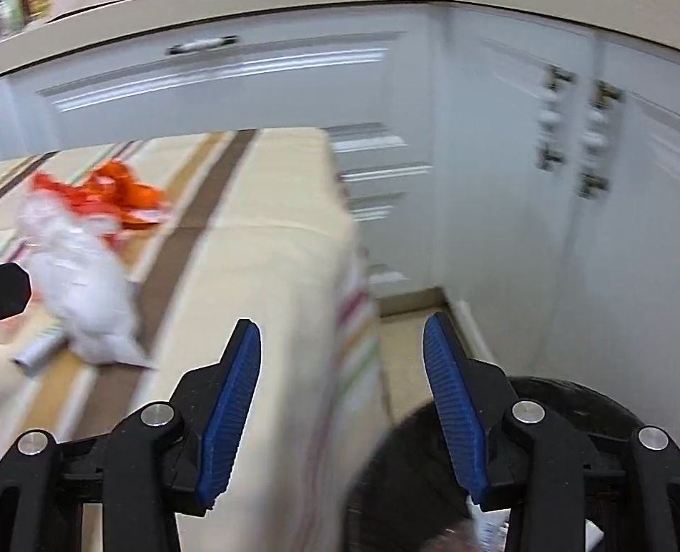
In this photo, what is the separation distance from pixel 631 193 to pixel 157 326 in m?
0.402

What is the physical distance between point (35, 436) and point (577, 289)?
520mm

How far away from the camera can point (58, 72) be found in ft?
1.958

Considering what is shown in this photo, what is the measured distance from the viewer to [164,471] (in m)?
0.069

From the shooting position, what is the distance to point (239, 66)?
0.659 metres

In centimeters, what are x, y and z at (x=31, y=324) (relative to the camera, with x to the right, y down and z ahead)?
(-18.2, 3.5, 21.4)

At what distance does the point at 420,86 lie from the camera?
72.9 cm

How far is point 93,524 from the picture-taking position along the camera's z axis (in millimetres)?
125

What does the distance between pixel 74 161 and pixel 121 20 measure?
0.988ft

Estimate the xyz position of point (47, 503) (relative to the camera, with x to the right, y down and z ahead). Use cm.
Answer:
(-4.9, 4.1, 5.6)

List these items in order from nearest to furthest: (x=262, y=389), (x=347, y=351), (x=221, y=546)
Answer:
(x=221, y=546) → (x=262, y=389) → (x=347, y=351)

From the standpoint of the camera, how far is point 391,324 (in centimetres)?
107.1

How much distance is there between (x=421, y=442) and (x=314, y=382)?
19.4 cm

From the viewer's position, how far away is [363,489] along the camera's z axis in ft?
1.010

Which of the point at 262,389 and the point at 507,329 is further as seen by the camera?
the point at 507,329

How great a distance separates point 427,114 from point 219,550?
0.780 m

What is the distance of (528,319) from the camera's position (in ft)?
1.979

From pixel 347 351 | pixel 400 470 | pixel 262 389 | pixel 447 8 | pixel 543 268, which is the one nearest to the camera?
pixel 262 389

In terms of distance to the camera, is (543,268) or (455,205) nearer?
(543,268)

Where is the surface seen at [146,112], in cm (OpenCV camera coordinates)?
(-34.0, -27.6, 67.4)

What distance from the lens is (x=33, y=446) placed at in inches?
2.56

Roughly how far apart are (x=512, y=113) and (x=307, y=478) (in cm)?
52.4
